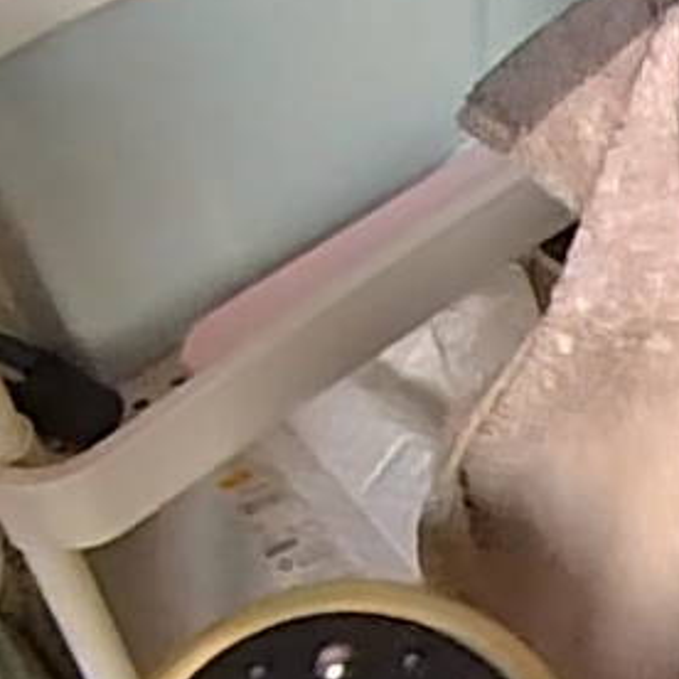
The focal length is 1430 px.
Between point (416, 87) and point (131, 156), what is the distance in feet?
0.358

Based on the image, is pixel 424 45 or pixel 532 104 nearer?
pixel 532 104

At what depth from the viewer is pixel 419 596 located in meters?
0.285

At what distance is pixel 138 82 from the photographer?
1.418 ft

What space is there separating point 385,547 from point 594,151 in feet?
1.447

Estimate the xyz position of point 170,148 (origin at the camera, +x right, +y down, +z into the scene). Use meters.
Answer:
(-0.053, -0.060, 0.450)

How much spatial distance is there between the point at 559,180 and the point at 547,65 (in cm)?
2.8

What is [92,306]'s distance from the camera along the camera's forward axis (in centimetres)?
45.5

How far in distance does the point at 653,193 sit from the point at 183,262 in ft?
0.723

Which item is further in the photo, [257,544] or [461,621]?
[257,544]

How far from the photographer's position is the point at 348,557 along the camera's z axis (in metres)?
0.707

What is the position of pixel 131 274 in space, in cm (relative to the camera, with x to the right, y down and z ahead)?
(-6.6, -2.1, 46.1)

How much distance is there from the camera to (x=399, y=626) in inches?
10.67

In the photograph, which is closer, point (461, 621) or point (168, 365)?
point (461, 621)

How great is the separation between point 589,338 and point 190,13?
196mm

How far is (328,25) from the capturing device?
0.461 metres

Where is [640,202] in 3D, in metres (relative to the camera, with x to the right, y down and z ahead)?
(0.060, -0.027, 0.282)

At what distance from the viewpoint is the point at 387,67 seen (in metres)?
0.484

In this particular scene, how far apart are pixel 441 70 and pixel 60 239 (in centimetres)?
14.8

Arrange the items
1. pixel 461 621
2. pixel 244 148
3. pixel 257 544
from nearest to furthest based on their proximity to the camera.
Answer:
1. pixel 461 621
2. pixel 244 148
3. pixel 257 544

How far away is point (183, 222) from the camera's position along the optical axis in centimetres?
46.6

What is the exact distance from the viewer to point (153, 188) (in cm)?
45.3

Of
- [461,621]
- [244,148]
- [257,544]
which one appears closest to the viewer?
[461,621]
